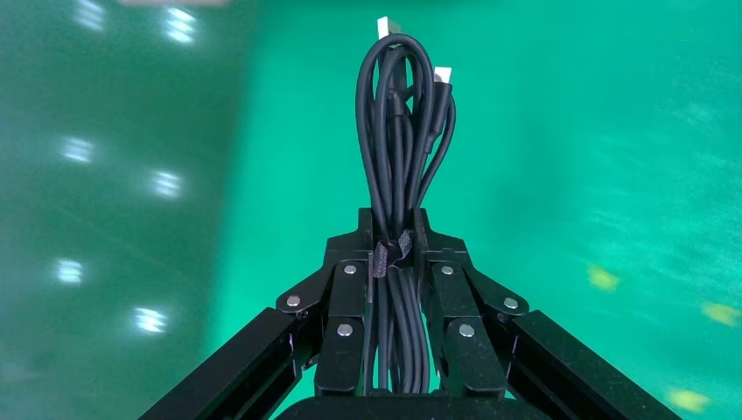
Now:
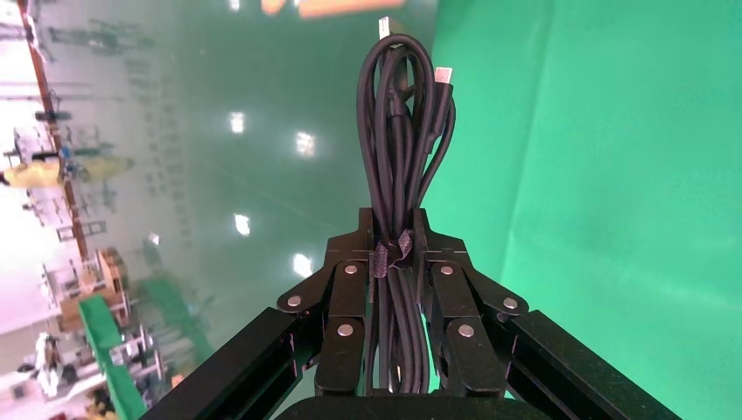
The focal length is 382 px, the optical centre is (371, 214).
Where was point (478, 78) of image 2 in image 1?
[292, 92]
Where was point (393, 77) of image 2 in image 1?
moved
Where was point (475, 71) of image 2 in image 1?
[289, 85]
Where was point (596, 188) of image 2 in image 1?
hidden
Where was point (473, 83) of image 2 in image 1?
[288, 97]
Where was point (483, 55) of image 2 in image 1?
[296, 71]
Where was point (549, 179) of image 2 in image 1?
[353, 193]
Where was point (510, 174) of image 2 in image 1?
[320, 188]
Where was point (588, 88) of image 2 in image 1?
hidden
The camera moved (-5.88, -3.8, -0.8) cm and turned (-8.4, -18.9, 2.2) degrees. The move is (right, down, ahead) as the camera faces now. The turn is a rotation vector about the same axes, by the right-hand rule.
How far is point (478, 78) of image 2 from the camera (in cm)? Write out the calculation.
Same point in image 1: (292, 92)
Lens distortion: small
Corrected for the turn = (292, 92) rotated by (8.4, 18.9, -2.2) degrees = (413, 30)
Shift in x = 413 - 478 = -65 px
Pixels from centre = 413 - 371 = 42 px
Depth = (focal length · move right - pixels from centre · move ahead) / shift = (382 · (-5.88) - 42 · (-0.8)) / (-65) = (-2246.16 - (-33.6)) / (-65) = -2212.56 / (-65) = 34.0 cm
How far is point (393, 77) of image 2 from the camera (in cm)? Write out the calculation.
Same point in image 1: it moved, so can't triangulate
Estimated depth ≈ 14.8 cm
